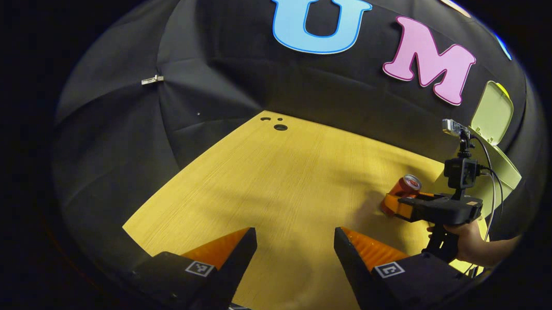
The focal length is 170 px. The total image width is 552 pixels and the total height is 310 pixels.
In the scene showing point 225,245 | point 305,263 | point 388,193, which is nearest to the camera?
point 225,245

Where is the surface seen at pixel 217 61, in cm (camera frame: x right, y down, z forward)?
(-26.1, -44.6, 57.2)

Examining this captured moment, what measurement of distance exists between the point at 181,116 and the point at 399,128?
91.7 cm

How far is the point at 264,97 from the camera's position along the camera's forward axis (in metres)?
0.662

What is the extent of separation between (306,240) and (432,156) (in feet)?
2.334

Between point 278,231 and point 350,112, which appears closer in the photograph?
point 278,231

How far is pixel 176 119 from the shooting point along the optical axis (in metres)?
0.619

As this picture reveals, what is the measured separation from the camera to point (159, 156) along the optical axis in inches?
24.36

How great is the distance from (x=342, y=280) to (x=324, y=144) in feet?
1.601

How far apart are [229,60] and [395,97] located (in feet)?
2.171

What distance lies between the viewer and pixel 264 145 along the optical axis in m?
0.540

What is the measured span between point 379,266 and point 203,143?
0.807 m

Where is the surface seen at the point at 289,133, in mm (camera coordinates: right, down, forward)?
(52, -94, 625)

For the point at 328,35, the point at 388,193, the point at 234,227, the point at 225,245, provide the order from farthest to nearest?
the point at 328,35, the point at 388,193, the point at 234,227, the point at 225,245

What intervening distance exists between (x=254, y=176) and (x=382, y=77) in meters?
0.549

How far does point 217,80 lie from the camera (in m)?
0.620

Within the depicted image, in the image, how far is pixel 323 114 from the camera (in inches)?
24.86

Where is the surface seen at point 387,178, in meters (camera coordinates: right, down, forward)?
(0.355, 0.085, 0.441)

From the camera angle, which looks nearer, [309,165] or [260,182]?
[260,182]

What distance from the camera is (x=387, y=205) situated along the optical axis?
30.0cm

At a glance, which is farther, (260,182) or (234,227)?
(260,182)

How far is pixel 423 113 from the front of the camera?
420mm

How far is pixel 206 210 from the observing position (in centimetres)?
30.8
